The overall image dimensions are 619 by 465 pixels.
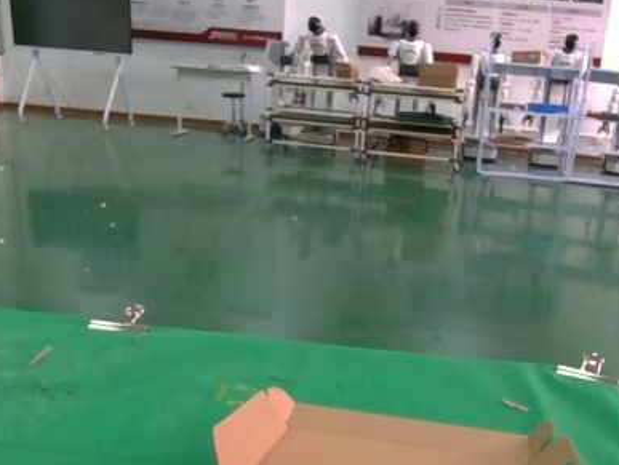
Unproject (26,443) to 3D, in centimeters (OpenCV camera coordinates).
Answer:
(-25.1, 18.9, 57.2)

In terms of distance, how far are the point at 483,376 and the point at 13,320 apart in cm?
59.8

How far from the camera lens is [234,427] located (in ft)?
1.622

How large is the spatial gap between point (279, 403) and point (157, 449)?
4.77 inches

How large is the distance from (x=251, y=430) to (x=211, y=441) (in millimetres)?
81

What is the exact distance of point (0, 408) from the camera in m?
0.627

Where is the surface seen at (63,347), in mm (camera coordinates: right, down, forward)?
(-288, 137, 762)

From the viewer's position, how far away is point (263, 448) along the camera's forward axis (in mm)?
532

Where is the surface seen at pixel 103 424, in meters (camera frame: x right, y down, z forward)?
(-0.196, 0.184, 0.608)

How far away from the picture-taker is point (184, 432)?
1.969 feet

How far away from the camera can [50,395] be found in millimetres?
654

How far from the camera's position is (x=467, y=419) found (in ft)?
2.100

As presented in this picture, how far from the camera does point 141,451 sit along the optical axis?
566 mm

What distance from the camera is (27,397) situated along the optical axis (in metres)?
0.649

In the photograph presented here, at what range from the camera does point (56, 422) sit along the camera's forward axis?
609 mm

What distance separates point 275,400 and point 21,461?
225 millimetres

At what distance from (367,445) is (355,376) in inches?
6.19
